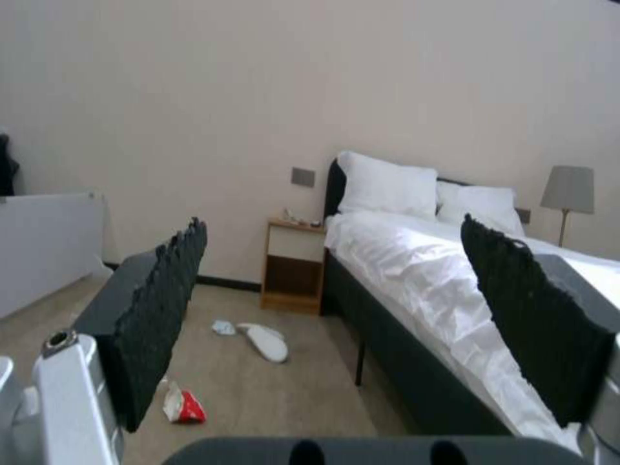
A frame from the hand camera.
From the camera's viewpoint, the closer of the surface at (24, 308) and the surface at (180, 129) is the surface at (24, 308).
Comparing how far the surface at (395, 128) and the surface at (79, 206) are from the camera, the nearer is the surface at (79, 206).
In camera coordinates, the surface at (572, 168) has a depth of 2.34 m.
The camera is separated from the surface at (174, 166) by 2.15 m.
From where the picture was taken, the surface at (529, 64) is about 2.41 m away.
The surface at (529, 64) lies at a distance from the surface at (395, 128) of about 1.12 m.
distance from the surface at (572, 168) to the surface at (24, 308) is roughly 3.46 m
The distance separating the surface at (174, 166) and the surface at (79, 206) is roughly 0.58 m.
